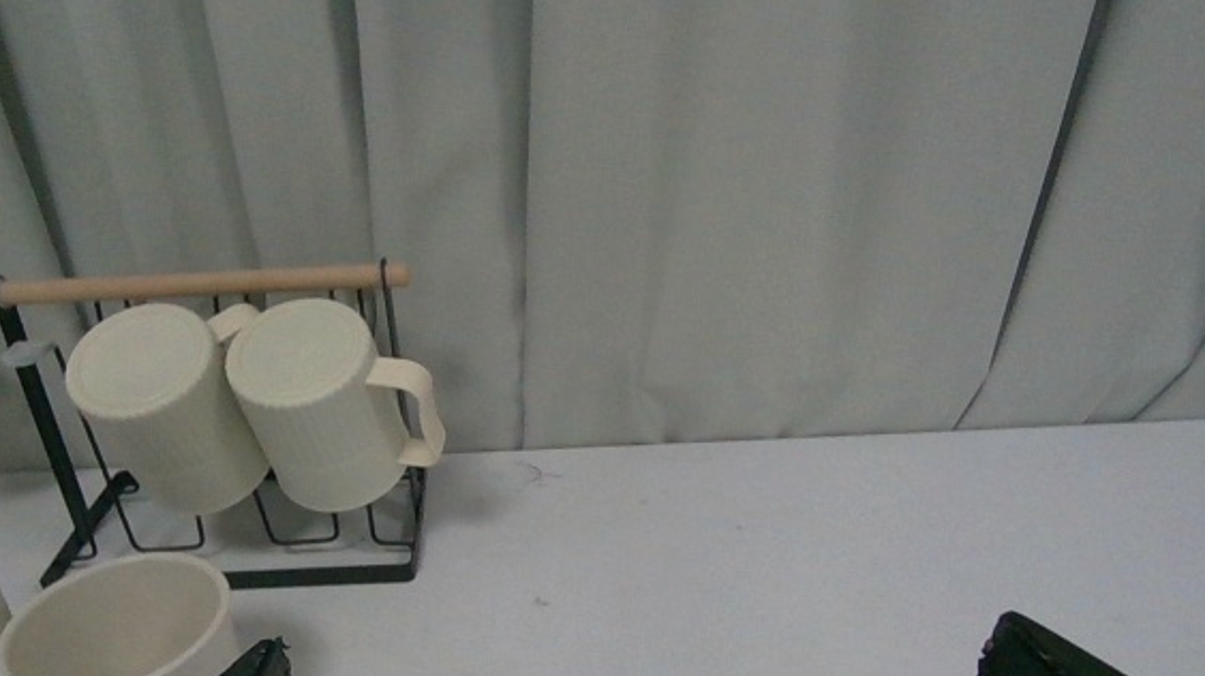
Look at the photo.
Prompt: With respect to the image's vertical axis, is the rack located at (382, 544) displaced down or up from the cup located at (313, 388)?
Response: down

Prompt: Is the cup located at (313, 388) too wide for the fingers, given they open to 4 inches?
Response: no

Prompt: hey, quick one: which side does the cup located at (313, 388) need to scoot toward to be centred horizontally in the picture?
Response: right

